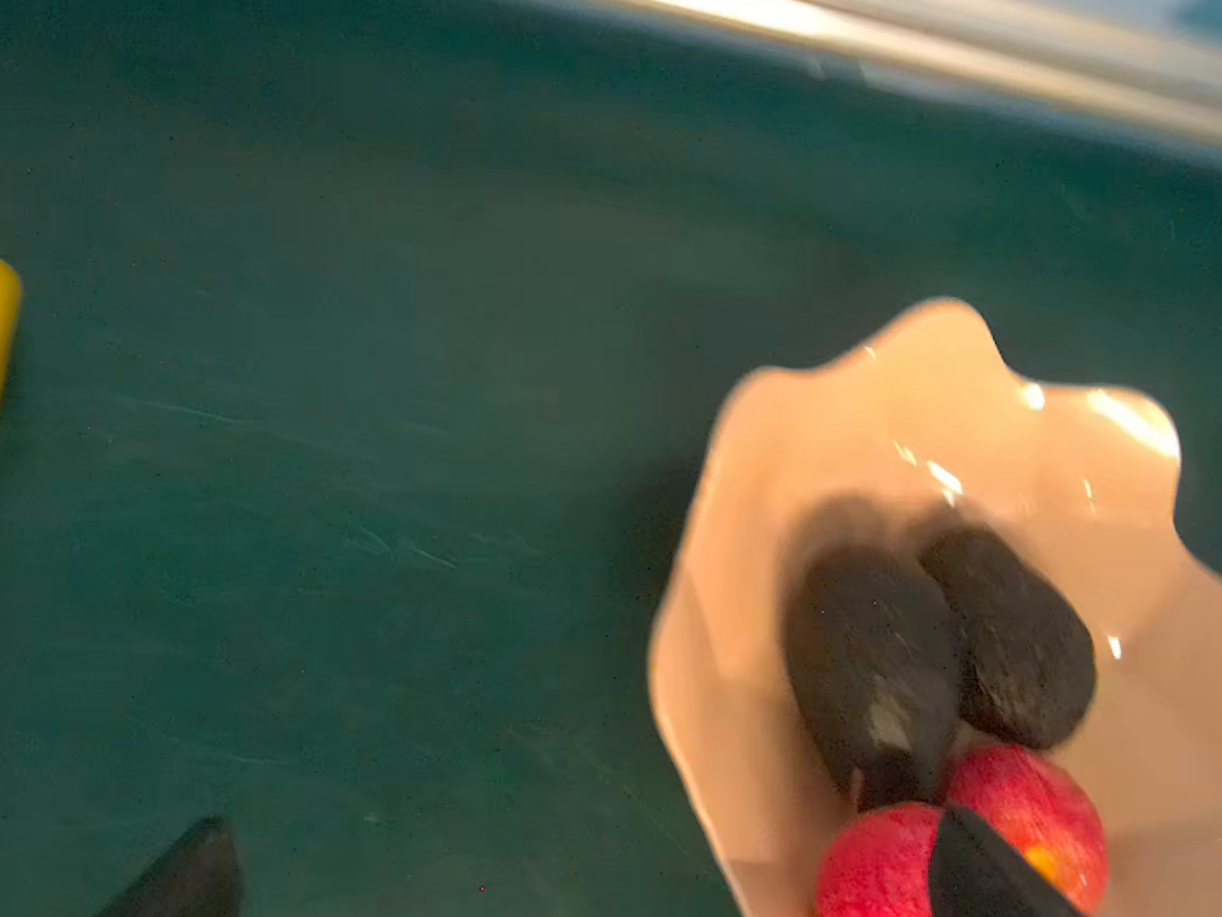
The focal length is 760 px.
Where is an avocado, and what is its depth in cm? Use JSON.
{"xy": [871, 635], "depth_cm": 25.2}
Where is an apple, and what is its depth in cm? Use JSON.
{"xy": [1029, 800], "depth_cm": 24.3}
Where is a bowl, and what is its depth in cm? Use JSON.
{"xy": [879, 441], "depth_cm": 30.0}
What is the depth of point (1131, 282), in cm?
39.6
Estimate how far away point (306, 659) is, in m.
0.27
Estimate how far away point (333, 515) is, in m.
0.28
